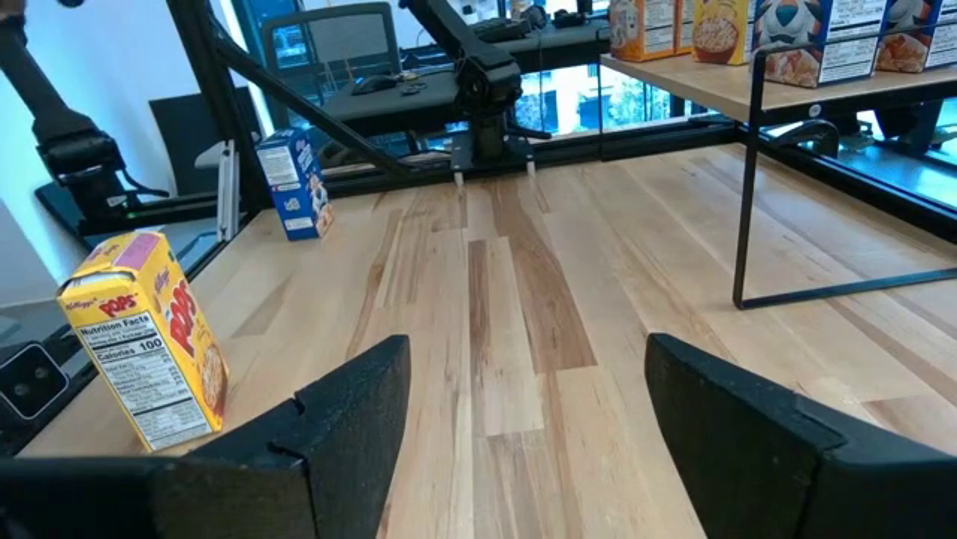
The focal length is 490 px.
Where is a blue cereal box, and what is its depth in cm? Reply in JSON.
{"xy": [287, 157], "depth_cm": 55.4}
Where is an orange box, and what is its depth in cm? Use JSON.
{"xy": [636, 29], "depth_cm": 52.6}
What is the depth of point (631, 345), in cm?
34.7
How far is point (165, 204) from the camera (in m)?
0.766
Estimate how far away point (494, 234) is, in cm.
54.6
